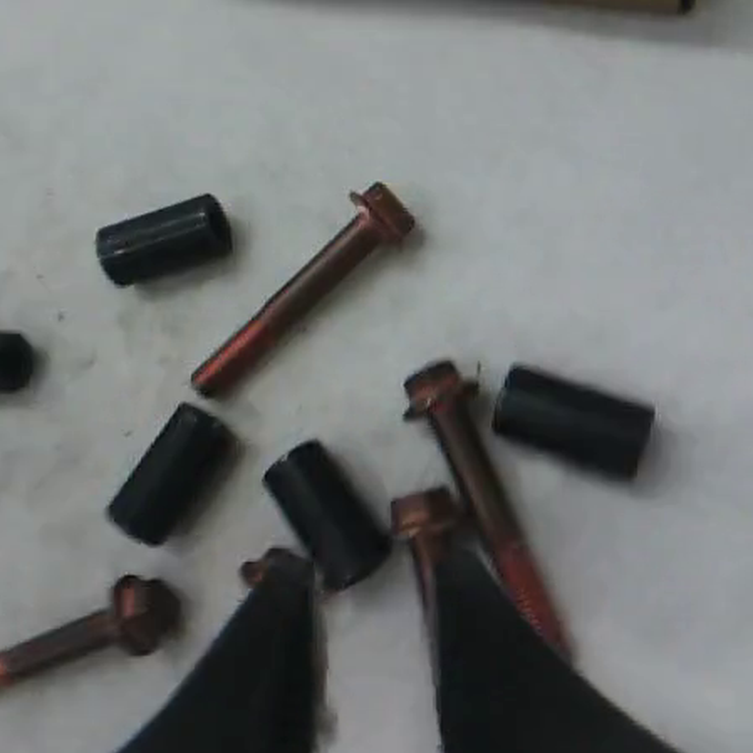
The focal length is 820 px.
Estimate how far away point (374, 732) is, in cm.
20.0
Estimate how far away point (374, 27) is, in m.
0.240
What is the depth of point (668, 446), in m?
0.192
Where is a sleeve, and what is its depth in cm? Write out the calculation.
Pixel: (324, 510)
Edge pixels: (290, 449), (366, 578)
Span in the image = sqrt((366 - 290)^2 + (578 - 449)^2) = 150 px
Real span: about 3.7 cm
Distance = focal length * real span / span in the image = 820 * 3.7 / 150 = 20.2 cm
